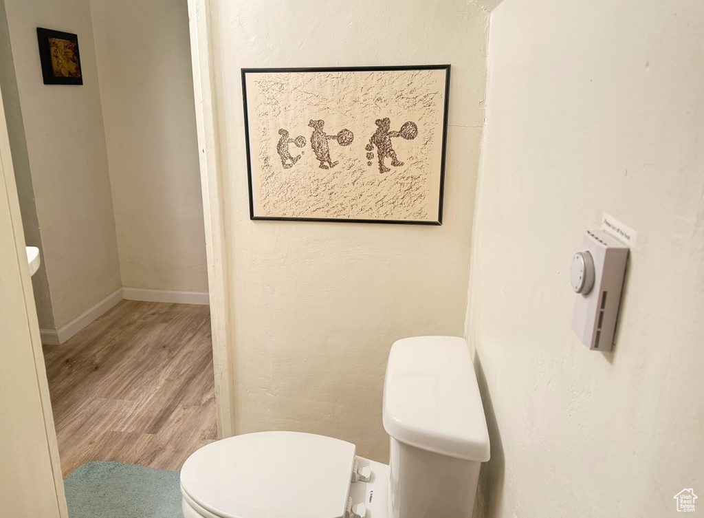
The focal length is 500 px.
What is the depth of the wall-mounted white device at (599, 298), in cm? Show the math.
Endpoints: (605, 232), (585, 346)
Real size ≈ 12.5 cm
Apparent size = √((605 − 585)² + (346 − 232)²) = 116 px
Depth = focal length × real size / apparent size = 500 × 12.5 / 116 = 53.9 cm
